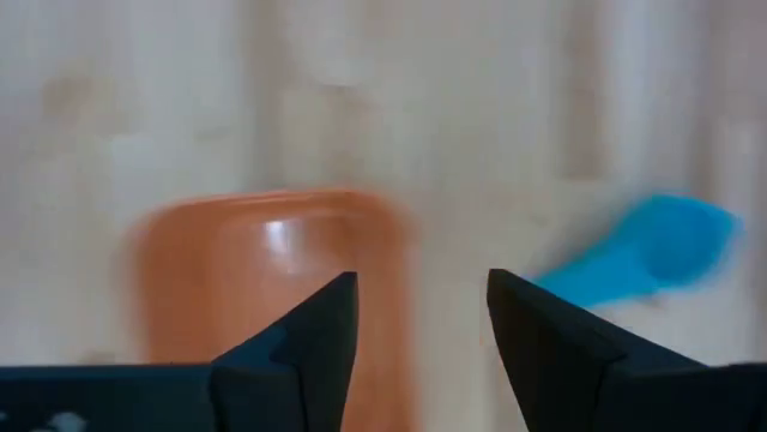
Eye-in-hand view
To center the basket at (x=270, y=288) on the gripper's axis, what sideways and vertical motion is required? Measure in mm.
91 millimetres left; 79 millimetres down.
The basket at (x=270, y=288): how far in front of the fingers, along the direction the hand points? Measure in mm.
136 millimetres.
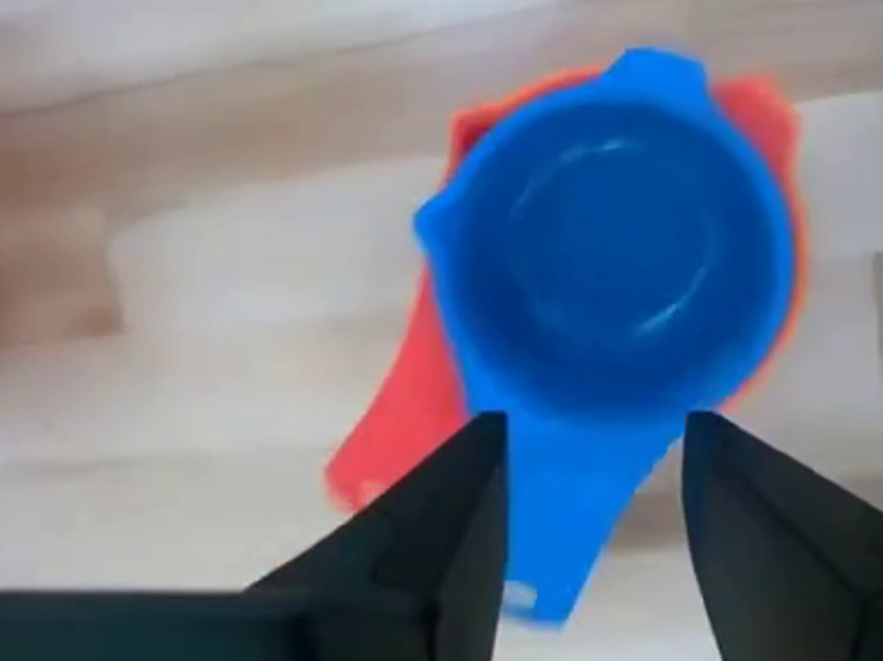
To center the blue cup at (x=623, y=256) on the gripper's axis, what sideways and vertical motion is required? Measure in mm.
10 millimetres right; 10 millimetres up.
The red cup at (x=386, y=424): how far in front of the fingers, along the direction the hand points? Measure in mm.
73 millimetres.
